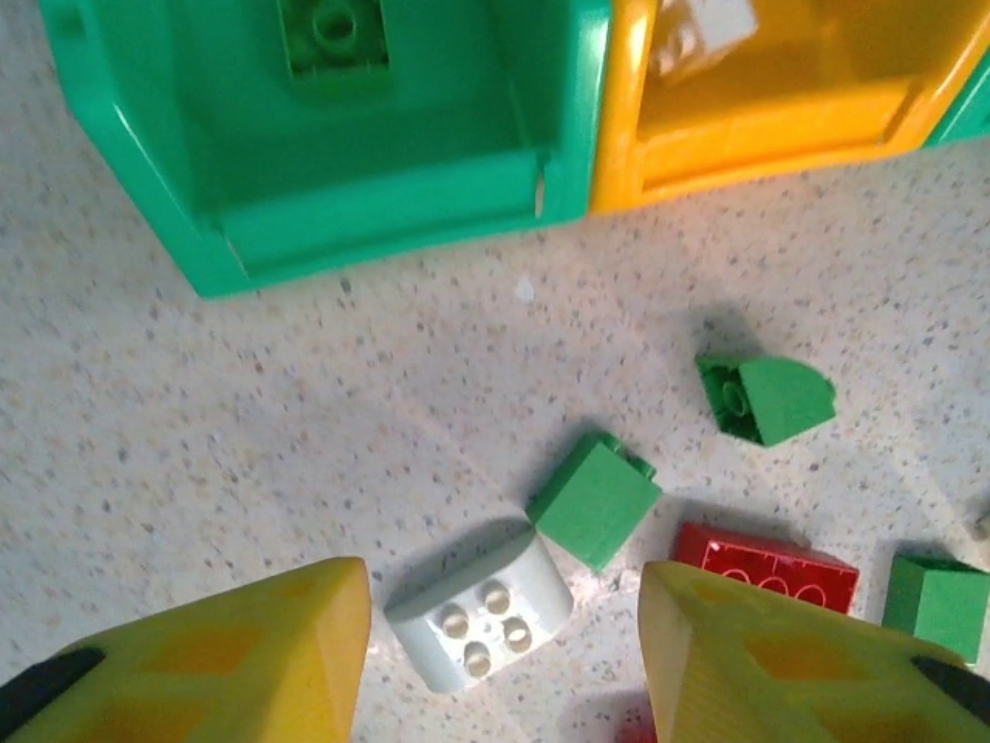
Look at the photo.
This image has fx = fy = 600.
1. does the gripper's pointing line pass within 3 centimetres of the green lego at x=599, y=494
Nope
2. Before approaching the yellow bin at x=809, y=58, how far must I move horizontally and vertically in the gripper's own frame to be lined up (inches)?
The in-plane displacement from the gripper axis to the yellow bin at x=809, y=58 amounts to 4.4 inches right and 3.0 inches up.
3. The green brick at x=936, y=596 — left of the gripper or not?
Nope
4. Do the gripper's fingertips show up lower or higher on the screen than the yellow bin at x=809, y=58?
In the image, the gripper's fingertips appear lower than the yellow bin at x=809, y=58.
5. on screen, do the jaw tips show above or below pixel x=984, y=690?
In the camera image, the jaw tips are above pixel x=984, y=690.
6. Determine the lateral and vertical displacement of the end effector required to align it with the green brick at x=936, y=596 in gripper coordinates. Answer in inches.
The gripper should go 6.8 inches right and 4.5 inches down.
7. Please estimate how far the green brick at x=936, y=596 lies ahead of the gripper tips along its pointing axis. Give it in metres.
Still 0.107 metres.
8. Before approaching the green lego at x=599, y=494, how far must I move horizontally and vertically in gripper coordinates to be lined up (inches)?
In gripper coordinates, pointing the fingers straight at the green lego at x=599, y=494 calls for a shift of 1.3 inches right and 2.5 inches down.
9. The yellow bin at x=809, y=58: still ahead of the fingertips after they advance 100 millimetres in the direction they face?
Yep
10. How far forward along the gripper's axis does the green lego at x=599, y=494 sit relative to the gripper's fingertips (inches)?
4.1 inches or so.
